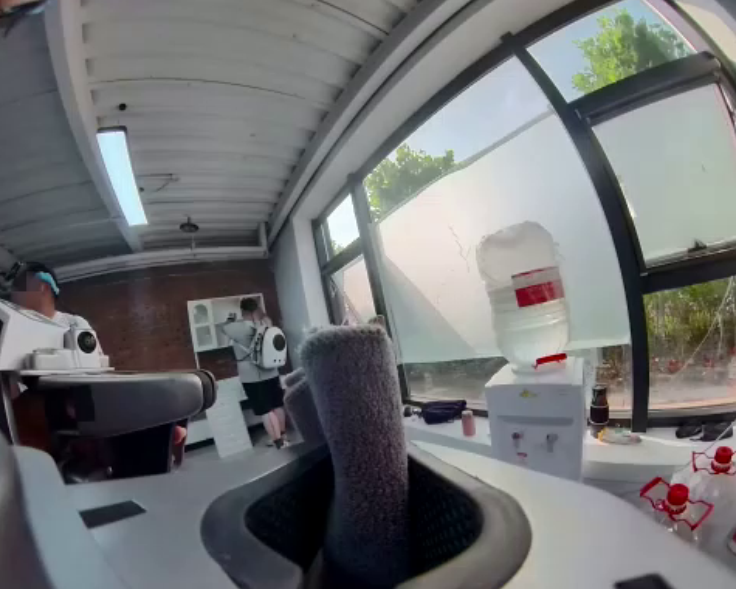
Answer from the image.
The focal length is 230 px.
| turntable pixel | no turntable in this image |
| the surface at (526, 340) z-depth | 0.63 m |
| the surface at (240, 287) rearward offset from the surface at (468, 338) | 1.65 m |
